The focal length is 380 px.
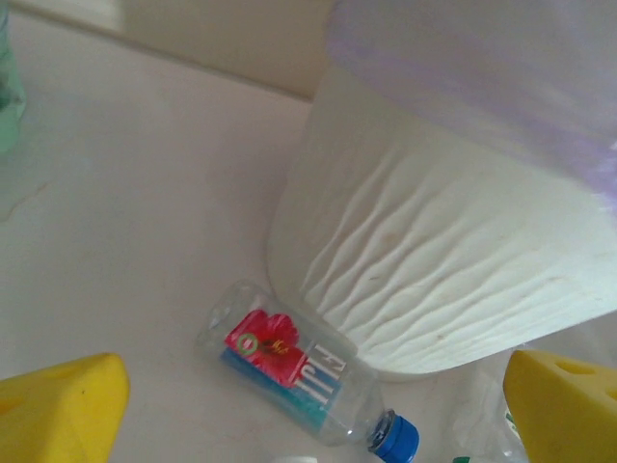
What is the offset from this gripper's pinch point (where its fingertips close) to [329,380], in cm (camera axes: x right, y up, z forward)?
(1.1, -6.0, 14.7)

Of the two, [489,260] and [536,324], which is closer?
[489,260]

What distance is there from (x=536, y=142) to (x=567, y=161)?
1.0cm

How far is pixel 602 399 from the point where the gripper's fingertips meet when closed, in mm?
57

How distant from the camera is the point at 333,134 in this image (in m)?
0.204

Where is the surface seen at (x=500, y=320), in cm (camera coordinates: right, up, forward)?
(10.1, -4.7, 19.8)

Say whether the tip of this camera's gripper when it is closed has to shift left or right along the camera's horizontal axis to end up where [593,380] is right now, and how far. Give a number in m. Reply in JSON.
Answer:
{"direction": "right", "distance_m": 0.053}

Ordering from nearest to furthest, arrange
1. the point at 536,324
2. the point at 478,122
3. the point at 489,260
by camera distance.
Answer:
1. the point at 478,122
2. the point at 489,260
3. the point at 536,324

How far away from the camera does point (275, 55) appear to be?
1.622 feet

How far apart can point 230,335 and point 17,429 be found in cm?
17.8

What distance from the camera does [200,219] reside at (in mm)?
340

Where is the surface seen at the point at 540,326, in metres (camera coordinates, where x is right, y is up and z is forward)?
(0.123, -0.051, 0.199)

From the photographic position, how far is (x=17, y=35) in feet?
1.305

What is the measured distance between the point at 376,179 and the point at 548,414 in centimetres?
12.3

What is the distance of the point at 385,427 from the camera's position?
249 mm

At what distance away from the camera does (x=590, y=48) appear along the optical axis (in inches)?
3.76

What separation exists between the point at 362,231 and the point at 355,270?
0.030m

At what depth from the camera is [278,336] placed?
9.68 inches

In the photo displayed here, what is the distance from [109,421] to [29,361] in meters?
0.197

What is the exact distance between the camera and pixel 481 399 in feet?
1.014

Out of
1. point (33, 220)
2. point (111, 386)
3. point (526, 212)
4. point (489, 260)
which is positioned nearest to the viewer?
point (111, 386)

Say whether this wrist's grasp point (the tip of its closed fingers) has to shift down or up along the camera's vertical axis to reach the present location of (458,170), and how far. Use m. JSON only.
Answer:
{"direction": "up", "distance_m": 0.059}

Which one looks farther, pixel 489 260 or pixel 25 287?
pixel 25 287

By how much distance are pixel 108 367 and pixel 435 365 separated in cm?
23.3

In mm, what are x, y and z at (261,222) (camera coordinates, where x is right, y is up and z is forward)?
(-45, 8, 362)

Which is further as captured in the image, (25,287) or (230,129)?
(230,129)

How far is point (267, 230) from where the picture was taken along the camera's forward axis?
359 millimetres
